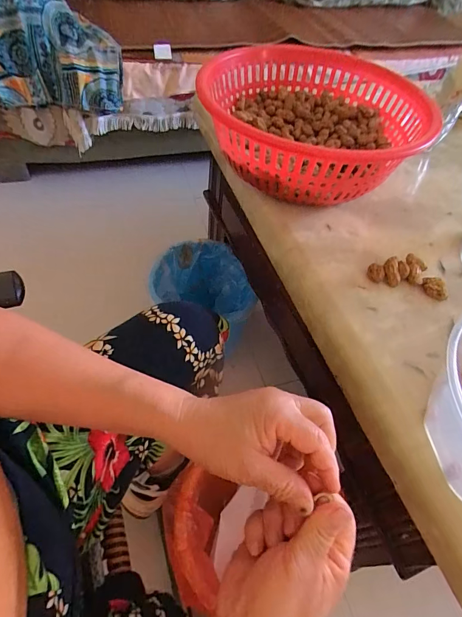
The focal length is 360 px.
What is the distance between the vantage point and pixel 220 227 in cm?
80.8

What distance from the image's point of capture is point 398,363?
0.382m

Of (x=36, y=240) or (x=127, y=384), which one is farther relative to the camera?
(x=36, y=240)

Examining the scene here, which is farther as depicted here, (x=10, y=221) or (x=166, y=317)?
(x=10, y=221)

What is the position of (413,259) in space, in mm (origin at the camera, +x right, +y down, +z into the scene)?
(234, -63, 459)

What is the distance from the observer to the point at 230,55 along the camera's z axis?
55.8cm

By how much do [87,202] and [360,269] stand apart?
1308 millimetres

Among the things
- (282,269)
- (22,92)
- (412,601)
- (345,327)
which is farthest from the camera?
(22,92)

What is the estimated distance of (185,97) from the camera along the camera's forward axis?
113.1 cm

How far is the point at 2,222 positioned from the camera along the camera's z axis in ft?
4.925

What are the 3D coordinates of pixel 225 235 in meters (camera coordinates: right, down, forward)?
(-0.012, -0.164, 0.804)

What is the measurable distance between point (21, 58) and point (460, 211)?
1141 millimetres

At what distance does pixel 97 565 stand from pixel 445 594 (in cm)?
72.7

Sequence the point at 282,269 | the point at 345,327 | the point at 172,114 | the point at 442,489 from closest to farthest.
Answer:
the point at 442,489 < the point at 345,327 < the point at 282,269 < the point at 172,114

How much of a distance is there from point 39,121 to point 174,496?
43.24 inches

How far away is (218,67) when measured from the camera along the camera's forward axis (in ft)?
1.826

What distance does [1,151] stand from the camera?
115.6cm

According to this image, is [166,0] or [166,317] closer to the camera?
[166,317]

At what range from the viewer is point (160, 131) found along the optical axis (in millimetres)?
1217

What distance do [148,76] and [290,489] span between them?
120.1cm

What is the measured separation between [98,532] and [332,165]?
1.635ft

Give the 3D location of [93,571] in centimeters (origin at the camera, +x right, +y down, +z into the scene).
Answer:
(-15.0, 28.8, 39.1)

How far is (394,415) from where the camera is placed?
1.163ft
